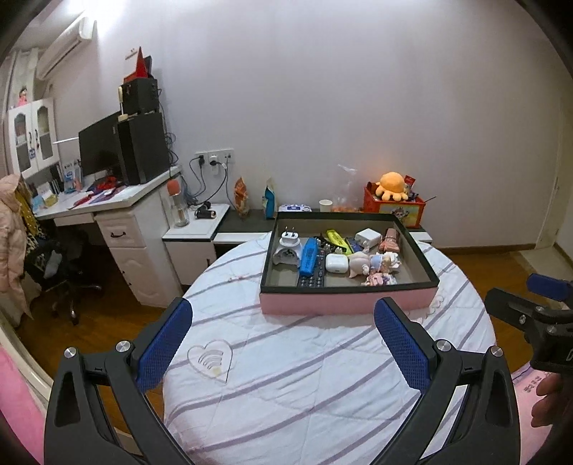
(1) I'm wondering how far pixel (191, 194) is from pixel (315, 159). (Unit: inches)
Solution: Approximately 31.8 in.
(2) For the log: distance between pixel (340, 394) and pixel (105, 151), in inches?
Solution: Approximately 64.1 in.
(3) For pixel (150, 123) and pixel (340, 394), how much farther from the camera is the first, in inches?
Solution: Approximately 28.4 in.
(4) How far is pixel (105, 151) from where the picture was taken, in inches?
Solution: Approximately 39.9 in.
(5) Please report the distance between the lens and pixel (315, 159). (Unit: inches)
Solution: Approximately 47.0 in.
